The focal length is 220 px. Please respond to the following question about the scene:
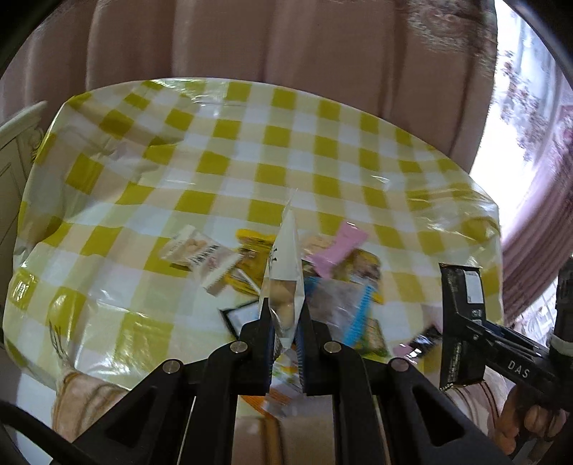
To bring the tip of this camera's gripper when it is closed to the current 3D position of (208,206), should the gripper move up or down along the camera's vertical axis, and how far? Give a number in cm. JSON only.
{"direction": "up", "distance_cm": 9.5}

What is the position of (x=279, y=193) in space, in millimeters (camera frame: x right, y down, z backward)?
(-6, -93, -387)

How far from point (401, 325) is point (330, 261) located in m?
0.136

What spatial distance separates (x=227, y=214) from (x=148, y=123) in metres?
0.266

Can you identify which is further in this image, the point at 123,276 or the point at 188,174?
the point at 188,174

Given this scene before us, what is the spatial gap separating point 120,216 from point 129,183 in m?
0.084

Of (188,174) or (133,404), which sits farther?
(188,174)

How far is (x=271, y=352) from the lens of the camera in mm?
78

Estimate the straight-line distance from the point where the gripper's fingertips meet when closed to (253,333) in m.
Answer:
0.046

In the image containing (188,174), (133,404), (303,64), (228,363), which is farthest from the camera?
(303,64)

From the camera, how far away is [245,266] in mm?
245

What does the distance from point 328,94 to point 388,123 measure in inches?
7.39

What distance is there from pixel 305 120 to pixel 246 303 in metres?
0.442

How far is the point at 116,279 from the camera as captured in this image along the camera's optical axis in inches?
7.88

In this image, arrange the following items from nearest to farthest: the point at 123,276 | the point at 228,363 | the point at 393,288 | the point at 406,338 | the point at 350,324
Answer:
1. the point at 228,363
2. the point at 350,324
3. the point at 123,276
4. the point at 406,338
5. the point at 393,288

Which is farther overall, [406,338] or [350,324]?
[406,338]

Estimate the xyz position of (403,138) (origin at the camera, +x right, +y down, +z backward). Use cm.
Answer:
(34.0, -30.2, -50.4)

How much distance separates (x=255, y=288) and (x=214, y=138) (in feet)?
1.153

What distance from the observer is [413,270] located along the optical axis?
333 mm

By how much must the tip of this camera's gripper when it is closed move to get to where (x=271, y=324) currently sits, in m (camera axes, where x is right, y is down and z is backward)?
(-0.005, -0.001, 0.038)

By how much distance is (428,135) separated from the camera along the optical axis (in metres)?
0.483

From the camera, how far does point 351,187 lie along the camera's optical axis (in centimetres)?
44.9

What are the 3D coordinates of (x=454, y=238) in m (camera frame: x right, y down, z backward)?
(0.353, -0.014, -0.353)

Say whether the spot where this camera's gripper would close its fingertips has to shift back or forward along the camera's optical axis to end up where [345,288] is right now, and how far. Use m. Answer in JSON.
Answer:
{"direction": "forward", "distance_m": 0.079}

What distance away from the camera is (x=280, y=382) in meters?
0.158

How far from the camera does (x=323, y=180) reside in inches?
17.30

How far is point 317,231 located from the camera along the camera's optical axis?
0.340 m
